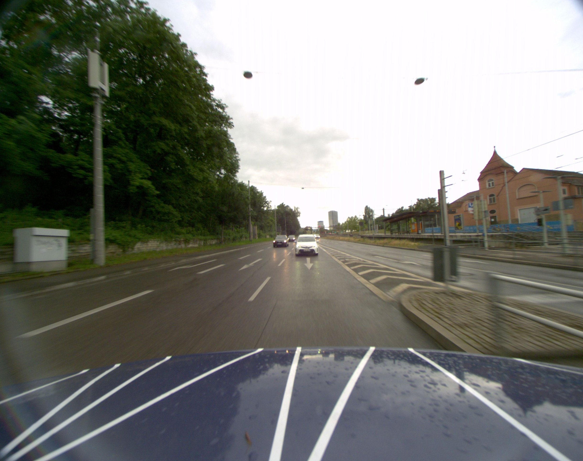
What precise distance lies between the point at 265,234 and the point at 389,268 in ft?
174

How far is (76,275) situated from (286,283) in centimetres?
955

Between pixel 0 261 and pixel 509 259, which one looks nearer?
pixel 0 261

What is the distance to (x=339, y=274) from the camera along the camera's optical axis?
8930 millimetres

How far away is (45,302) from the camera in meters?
6.22

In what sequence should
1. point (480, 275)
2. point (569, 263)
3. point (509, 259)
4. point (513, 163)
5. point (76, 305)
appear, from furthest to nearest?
point (513, 163) → point (509, 259) → point (569, 263) → point (480, 275) → point (76, 305)

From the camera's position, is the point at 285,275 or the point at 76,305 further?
the point at 285,275

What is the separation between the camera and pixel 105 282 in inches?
346

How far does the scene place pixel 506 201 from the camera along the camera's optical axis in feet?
149

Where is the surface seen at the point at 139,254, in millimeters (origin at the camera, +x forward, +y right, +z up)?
(15481, -10568, -1686)

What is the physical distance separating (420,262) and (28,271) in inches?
714

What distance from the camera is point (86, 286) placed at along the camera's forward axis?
803 cm

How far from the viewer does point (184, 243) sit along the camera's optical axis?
73.2 feet

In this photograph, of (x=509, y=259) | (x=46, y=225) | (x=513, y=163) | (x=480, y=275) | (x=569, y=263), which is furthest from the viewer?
(x=513, y=163)

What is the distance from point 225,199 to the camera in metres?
29.4

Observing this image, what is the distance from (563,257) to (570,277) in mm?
4594

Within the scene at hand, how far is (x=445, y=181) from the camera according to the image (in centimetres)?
1893

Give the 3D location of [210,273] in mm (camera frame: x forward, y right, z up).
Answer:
(10294, -3805, -2015)

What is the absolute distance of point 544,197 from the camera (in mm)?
39433

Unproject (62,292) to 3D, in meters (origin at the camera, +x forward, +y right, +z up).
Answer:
(7.29, -7.44, -2.01)

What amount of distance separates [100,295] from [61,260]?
6.21 m

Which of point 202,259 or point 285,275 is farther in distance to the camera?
point 202,259

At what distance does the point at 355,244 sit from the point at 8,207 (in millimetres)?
31587
